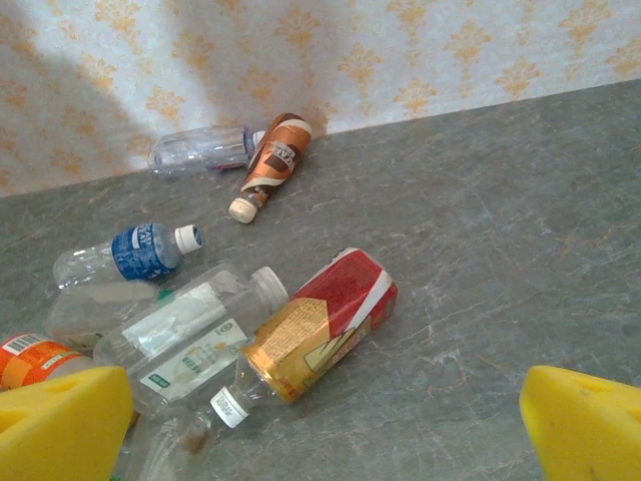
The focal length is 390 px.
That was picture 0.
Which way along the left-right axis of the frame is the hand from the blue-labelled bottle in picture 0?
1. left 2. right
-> 2. right
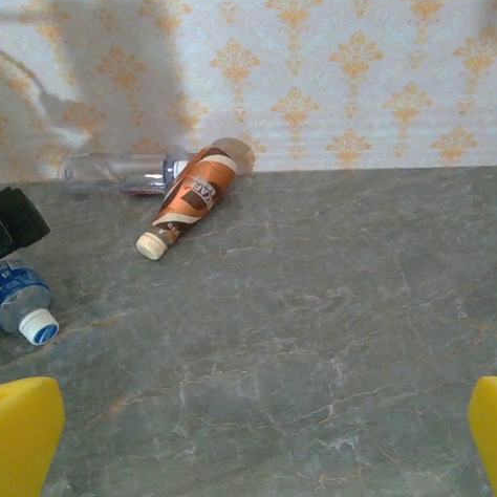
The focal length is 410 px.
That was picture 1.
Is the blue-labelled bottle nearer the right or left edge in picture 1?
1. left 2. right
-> 1. left
